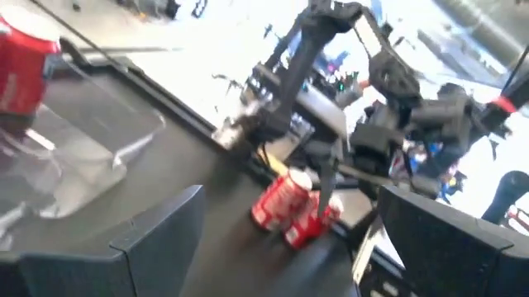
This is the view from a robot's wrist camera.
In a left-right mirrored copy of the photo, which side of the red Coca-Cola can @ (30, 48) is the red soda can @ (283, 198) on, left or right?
left
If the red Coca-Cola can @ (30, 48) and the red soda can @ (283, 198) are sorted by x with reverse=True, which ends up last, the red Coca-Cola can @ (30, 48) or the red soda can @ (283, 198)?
the red Coca-Cola can
